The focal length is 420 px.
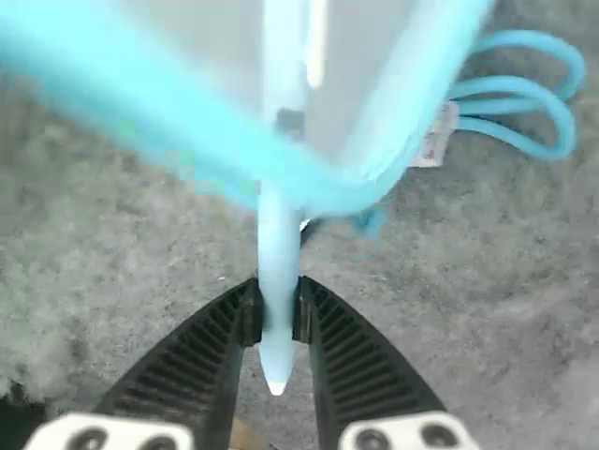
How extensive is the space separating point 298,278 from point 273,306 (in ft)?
0.037

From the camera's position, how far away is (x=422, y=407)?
0.275ft

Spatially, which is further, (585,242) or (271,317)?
(585,242)

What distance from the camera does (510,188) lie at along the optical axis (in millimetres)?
193

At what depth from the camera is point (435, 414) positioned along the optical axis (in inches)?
3.11

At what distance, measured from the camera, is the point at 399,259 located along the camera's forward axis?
0.205m

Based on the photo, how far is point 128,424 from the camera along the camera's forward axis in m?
0.074

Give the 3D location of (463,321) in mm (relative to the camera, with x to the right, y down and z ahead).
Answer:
(80, 49, 217)

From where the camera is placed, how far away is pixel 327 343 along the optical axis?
10.5cm

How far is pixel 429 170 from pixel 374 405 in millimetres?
128

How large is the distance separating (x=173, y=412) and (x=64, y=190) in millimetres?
148

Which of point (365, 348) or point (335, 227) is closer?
point (365, 348)

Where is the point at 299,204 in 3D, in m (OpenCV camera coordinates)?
(-0.002, -0.006, 0.120)

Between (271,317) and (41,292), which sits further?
(41,292)

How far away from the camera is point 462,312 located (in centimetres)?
21.6

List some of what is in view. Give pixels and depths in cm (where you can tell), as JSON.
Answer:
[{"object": "pouch", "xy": [374, 56]}, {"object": "light blue pen", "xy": [279, 254], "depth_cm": 12.3}]

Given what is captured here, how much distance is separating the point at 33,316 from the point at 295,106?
0.621ft

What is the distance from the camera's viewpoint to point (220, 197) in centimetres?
19.2
